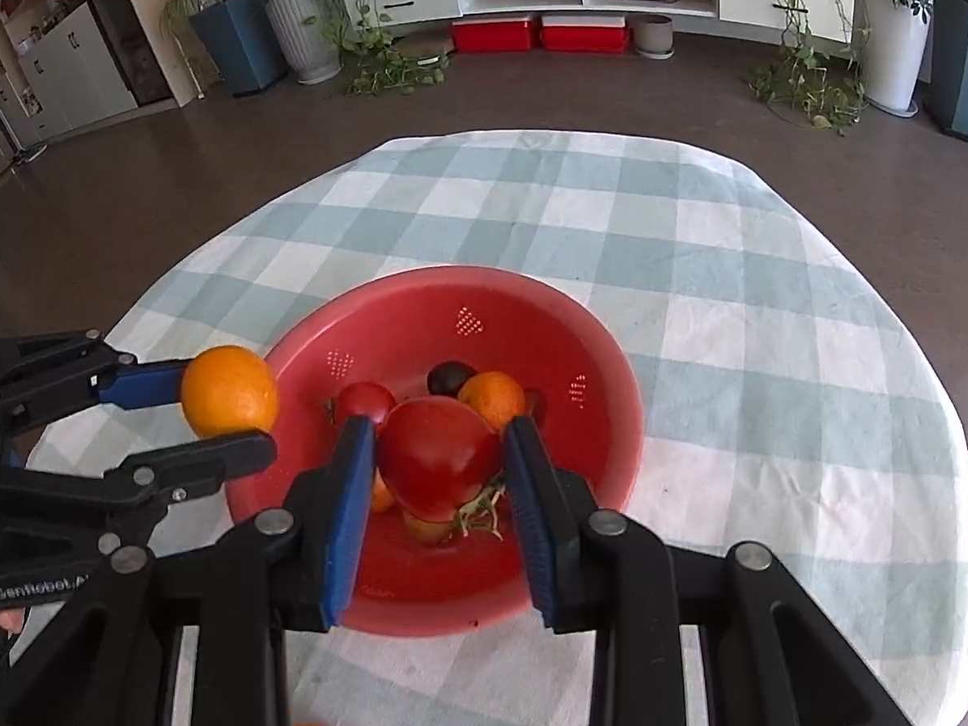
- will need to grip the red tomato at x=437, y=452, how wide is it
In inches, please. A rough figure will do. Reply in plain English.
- The red tomato at x=437, y=452 is roughly 1 in across.
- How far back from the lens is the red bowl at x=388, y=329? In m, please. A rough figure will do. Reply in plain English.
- The camera is separated from the red bowl at x=388, y=329 by 0.29 m.
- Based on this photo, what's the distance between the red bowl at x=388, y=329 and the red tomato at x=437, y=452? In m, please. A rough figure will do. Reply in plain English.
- The red tomato at x=437, y=452 lies at a distance from the red bowl at x=388, y=329 of about 0.18 m.
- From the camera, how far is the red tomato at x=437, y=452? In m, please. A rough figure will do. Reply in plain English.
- Seen from the camera, the red tomato at x=437, y=452 lies at a depth of 0.11 m.
